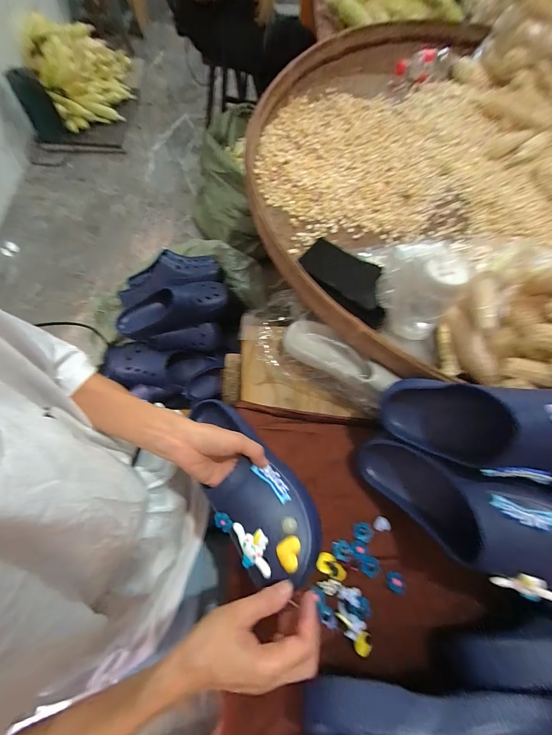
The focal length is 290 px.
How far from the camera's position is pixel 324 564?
403 mm

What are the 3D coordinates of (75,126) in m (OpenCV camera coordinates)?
(-1.343, -1.616, 1.927)

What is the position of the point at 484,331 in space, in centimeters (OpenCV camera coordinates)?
(29.8, -5.1, 41.1)

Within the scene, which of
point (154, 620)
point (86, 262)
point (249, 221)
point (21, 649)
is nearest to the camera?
point (21, 649)

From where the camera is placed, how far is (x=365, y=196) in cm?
65.0

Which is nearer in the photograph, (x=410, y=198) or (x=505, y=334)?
(x=505, y=334)

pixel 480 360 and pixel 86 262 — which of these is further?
pixel 86 262

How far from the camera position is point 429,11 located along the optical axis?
1.031 metres

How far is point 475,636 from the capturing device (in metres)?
0.343

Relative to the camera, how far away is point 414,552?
0.432 m

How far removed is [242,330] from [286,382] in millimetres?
134

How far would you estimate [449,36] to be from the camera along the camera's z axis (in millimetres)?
934

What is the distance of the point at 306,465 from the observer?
461 mm

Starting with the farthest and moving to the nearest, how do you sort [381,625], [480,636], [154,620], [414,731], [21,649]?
[154,620] > [381,625] > [480,636] > [414,731] > [21,649]

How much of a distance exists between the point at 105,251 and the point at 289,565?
1.735 meters

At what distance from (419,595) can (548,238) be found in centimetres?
75.8

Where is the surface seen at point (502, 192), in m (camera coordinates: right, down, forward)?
(0.519, -0.400, 0.659)

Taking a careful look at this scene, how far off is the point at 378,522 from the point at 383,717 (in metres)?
0.195

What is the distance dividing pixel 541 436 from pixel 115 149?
251.6 cm

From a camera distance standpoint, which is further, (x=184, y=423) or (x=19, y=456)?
(x=184, y=423)

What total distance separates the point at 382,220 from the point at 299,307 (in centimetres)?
28.1

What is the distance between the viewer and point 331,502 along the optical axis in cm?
44.4

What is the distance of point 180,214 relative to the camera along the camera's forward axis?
1.660 meters
